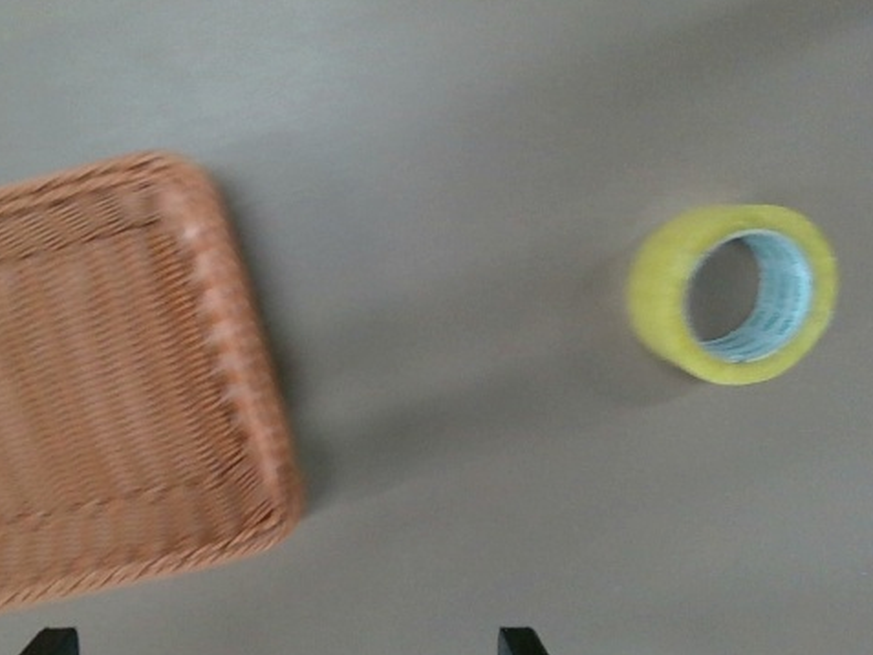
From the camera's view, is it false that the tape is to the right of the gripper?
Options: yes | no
no
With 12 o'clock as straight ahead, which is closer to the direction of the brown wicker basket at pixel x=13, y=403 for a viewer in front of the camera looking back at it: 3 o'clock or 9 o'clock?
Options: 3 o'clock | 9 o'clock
3 o'clock
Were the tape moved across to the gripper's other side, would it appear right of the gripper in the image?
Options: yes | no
no
